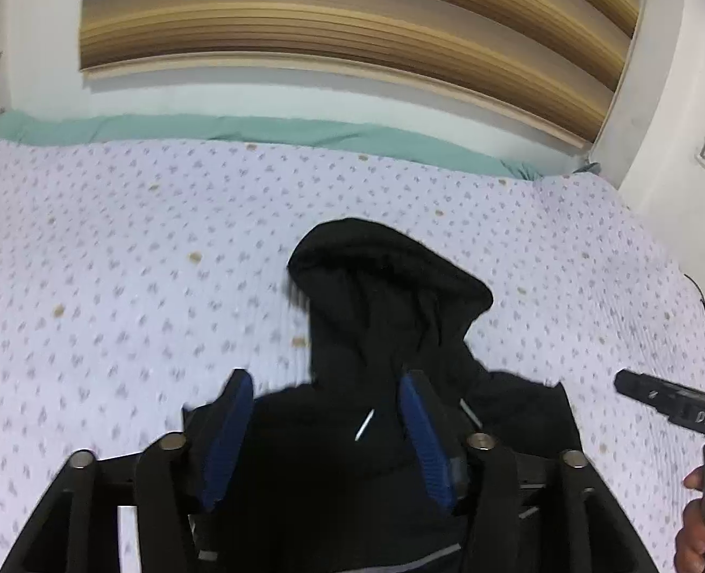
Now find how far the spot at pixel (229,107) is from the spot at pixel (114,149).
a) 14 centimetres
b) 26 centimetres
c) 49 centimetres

b) 26 centimetres

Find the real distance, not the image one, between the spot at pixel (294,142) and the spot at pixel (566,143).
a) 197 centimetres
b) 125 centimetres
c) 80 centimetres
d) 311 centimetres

c) 80 centimetres

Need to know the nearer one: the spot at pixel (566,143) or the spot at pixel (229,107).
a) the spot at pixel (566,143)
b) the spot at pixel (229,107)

b) the spot at pixel (229,107)

